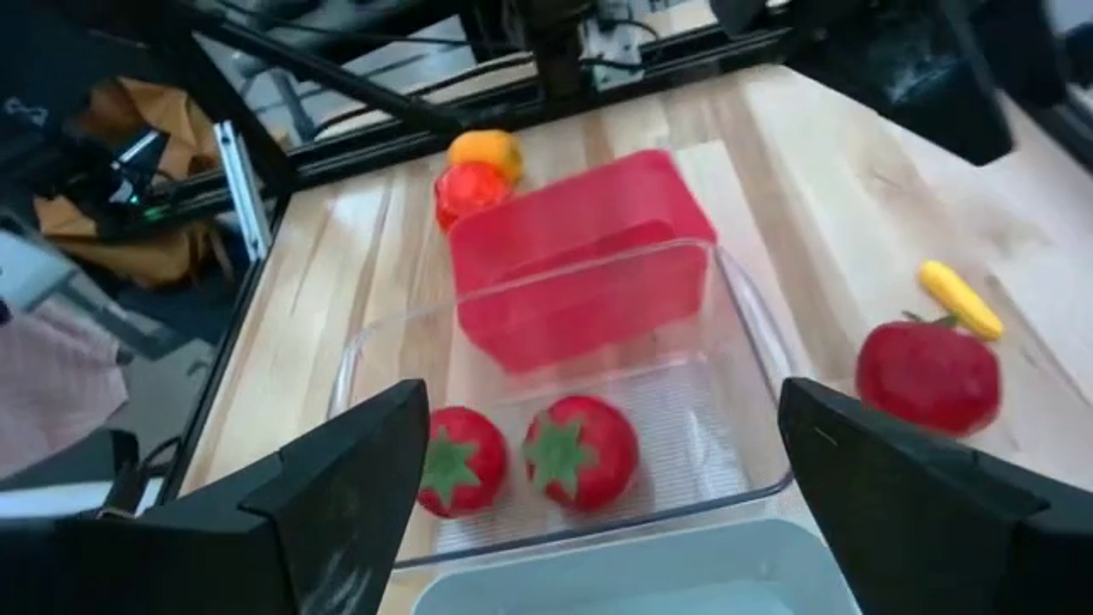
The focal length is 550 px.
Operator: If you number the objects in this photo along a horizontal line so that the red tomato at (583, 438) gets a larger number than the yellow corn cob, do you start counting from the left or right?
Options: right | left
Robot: right
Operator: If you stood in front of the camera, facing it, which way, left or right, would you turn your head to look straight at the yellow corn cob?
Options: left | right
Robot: left
